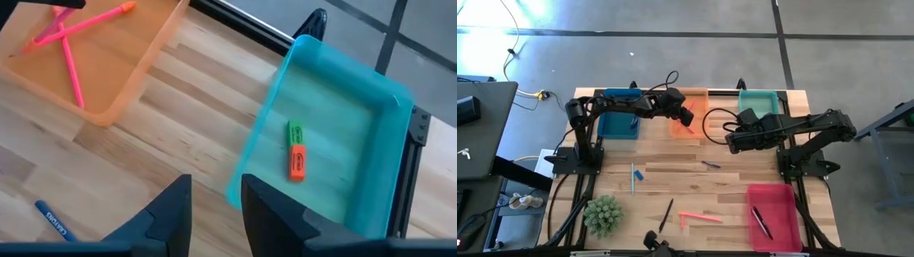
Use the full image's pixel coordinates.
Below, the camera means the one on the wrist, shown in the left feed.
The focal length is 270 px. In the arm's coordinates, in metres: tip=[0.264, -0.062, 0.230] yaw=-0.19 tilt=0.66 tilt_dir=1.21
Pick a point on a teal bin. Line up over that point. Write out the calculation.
Teal bin: pixel (399, 130)
Spot straight below the gripper: (179, 208)
Gap right in the image ≈ 0.303 m
Gap up in the image ≈ 0.105 m
Image right, in the arm's axes = (cos(yaw), sin(yaw)) = (cos(-0.19), sin(-0.19)) = (0.982, -0.189)
Image up, in the arm's axes = (-sin(yaw), cos(yaw)) = (0.189, 0.982)
Move = gap right × image right + gap up × image up = 0.303 × (0.982, -0.189) + 0.105 × (0.189, 0.982) = (0.317, 0.046) m
New position = tip + move = (0.264, -0.062) + (0.317, 0.046) = (0.581, -0.016) m
Distance to move = √(0.317² + 0.046²) = 0.320 m
Lined up before the move (within 0.02 m)? 0.320 ≥ 0.02, so no
